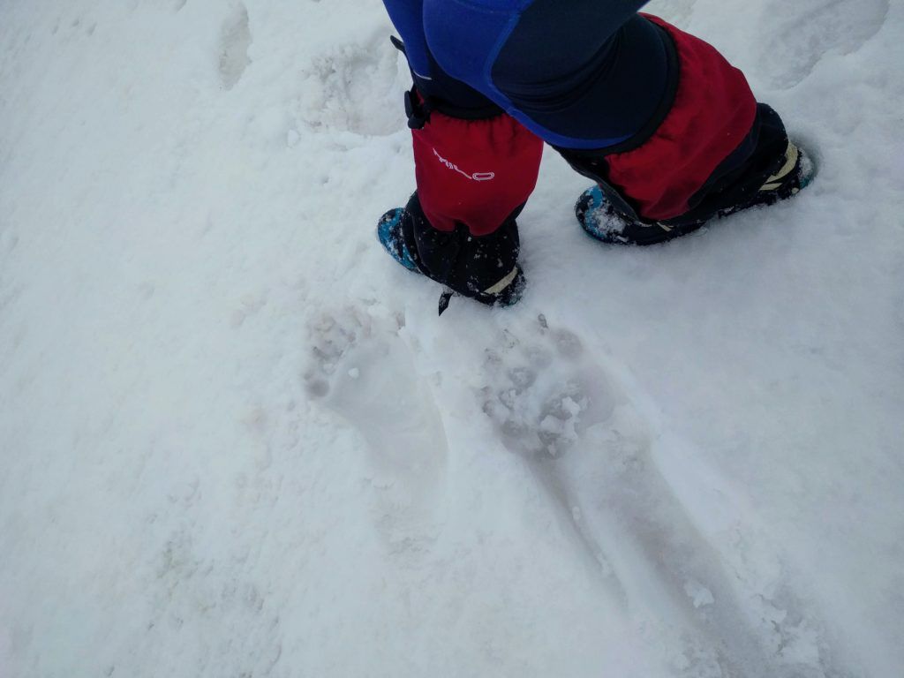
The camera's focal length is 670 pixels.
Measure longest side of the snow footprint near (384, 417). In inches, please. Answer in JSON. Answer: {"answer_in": 12.7}
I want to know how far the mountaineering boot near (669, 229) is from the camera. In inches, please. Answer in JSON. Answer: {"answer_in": 29.8}
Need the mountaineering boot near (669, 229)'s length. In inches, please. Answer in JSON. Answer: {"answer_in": 10.6}
